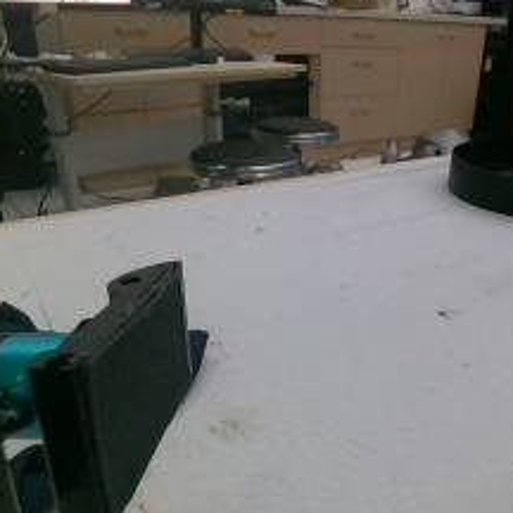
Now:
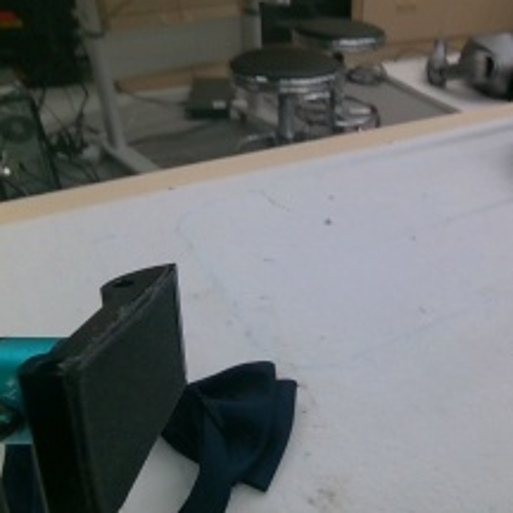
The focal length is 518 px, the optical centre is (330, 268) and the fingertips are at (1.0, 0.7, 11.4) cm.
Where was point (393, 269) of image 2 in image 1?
[318, 260]
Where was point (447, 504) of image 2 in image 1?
[355, 427]
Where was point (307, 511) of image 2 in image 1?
[208, 438]
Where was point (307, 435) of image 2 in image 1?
[216, 380]
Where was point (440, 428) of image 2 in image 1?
[353, 370]
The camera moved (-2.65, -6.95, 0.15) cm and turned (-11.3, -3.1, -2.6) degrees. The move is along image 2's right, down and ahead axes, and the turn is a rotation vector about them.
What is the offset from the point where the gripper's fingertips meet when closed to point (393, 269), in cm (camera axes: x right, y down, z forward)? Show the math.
In image 1: (318, 260)
Lens distortion: small
With the camera's turn undone = (318, 260) rotated by (11.3, 3.1, 2.6) degrees = (349, 156)
Parallax in y = 156 − 269 = -113 px
Pixels from centre = 156 − 268 = -112 px
Depth = (focal length × move down − pixels from centre × move ahead) / parallax = (518 × (-6.95) − (-112) × 0.15) / (-113) = (-3600.1 − (-16.8)) / (-113) = -3583.3 / (-113) = 31.7 cm
Right of the camera = (x − centre x) × depth / focal length = (393 − 330) × 31.7 / 518 = 3.9 cm
Down from the camera = (y − centre y) × depth / focal length = (269 − 268) × 31.7 / 518 = 0.1 cm
Offset = (right, down, depth) − fingertips = (3.9, 0.1, 31.7) − (1.0, 0.7, 11.4) = (2.9, -0.6, 20.3) cm
Between the fingers? no
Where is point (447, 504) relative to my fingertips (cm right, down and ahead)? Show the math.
In image 1: (355, 427)
Lens distortion: small
With the camera's turn undone = (355, 427) rotated by (11.3, 3.1, 2.6) degrees = (377, 322)
Parallax in y = 322 − 504 = -182 px
Pixels from centre = 322 − 268 = 54 px
Depth = (focal length × move down − pixels from centre × move ahead) / parallax = (518 × (-6.95) − 54 × 0.15) / (-182) = (-3600.1 − 8.1) / (-182) = -3608.2 / (-182) = 19.8 cm
Right of the camera = (x − centre x) × depth / focal length = (447 − 330) × 19.8 / 518 = 4.5 cm
Down from the camera = (y − centre y) × depth / focal length = (504 − 268) × 19.8 / 518 = 9.0 cm
Offset = (right, down, depth) − fingertips = (4.5, 9.0, 19.8) − (1.0, 0.7, 11.4) = (3.5, 8.3, 8.4) cm
Between the fingers? no
